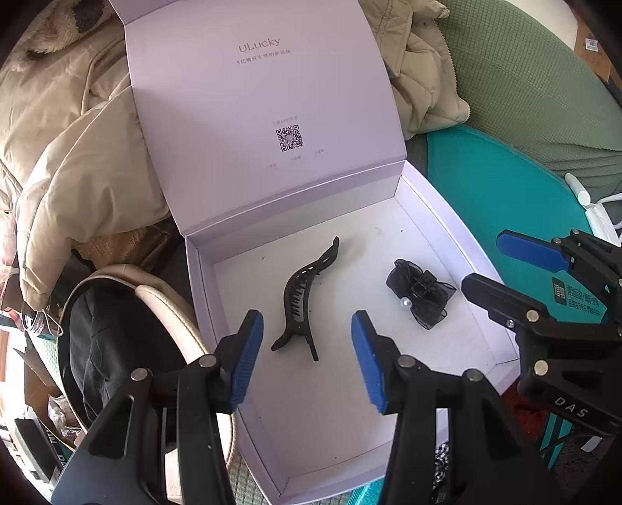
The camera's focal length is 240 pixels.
Give me the depth of point (436, 366). Give it in metres. Return JSON. -> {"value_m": 0.194}
Say how far point (436, 366) is from point (355, 105). Give it in metres. Return JSON. -> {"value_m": 0.278}
Work out how far point (355, 105) is from the camera's viewpoint. Give it in metres. Return JSON. -> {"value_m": 0.209}
From where this photo was taken, how far away is point (469, 307) (metres)? Return JSON. -> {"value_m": 0.217}
Now find how far point (469, 307) is from point (243, 242). Give it in metres. Return JSON. -> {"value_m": 0.264}
Compared with point (498, 197), is point (450, 238) closer to the camera? Return JSON. -> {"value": true}
